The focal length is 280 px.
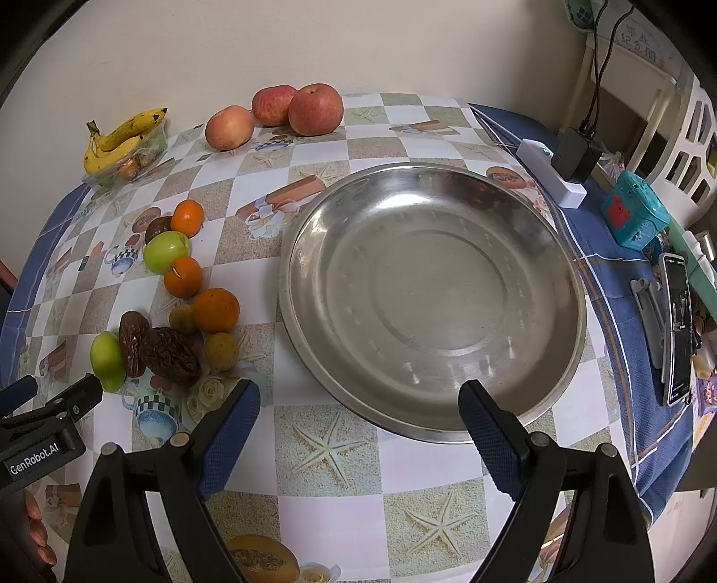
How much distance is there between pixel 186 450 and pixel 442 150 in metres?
0.353

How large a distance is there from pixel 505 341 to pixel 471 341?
0.092 feet

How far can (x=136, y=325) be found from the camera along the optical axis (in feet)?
0.561

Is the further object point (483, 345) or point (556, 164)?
point (556, 164)

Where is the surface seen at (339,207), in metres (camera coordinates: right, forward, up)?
(-0.015, 0.218, 0.083)

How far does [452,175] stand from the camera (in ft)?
0.744

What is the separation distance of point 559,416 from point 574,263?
0.124 meters

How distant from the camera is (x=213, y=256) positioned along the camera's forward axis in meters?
0.228

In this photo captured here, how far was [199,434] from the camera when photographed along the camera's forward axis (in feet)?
0.231

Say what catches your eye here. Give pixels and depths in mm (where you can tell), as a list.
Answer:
- phone [678, 328]
- large empty steel plate [433, 291]: 204 mm
- black adapter [575, 155]
- teal toy [634, 215]

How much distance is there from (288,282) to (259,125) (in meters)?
0.352

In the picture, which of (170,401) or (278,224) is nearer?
(170,401)

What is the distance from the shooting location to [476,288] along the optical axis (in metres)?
0.205

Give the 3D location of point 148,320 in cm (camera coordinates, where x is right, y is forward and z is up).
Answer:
(-19.1, 19.9, -1.1)

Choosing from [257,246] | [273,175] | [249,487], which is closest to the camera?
[249,487]

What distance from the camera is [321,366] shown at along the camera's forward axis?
14.7 centimetres

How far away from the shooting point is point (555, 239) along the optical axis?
18.8 centimetres

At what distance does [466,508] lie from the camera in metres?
0.131
